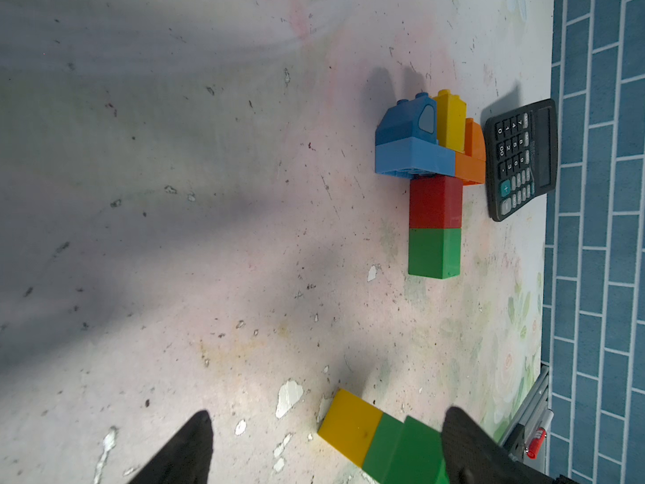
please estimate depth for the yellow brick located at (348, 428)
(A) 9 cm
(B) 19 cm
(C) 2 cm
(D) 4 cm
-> (B)
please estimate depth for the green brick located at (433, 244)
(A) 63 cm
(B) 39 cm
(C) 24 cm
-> (C)
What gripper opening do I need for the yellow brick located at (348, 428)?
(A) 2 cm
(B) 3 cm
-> (B)
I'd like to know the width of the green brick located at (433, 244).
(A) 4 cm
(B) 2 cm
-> (A)
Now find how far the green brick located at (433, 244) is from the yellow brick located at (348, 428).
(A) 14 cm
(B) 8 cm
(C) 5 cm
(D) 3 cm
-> (A)
